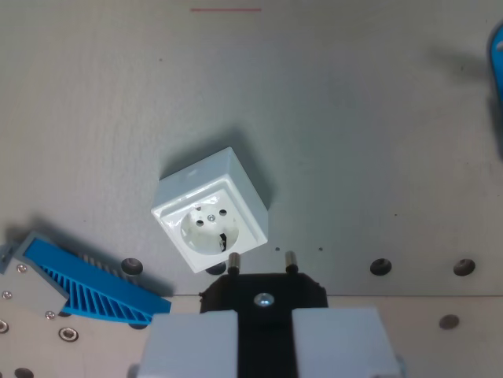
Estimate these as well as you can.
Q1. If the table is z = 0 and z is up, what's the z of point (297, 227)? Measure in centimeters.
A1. Its height is 0.0 centimeters.

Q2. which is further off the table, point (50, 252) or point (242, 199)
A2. Point (242, 199) is higher.

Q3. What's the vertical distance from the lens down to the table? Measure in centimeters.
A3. The camera is at 31.3 centimeters.

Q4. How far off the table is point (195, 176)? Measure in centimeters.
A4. Its height is 2.5 centimeters.

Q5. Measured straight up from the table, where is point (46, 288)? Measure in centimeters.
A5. It's 4.0 centimeters up.

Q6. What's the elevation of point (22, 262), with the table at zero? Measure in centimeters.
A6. It's 4.1 centimeters up.

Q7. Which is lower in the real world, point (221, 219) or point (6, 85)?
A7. It's point (6, 85).

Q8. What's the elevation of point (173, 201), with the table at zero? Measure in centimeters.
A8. Its height is 4.4 centimeters.

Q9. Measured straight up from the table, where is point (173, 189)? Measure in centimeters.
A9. Its height is 3.0 centimeters.

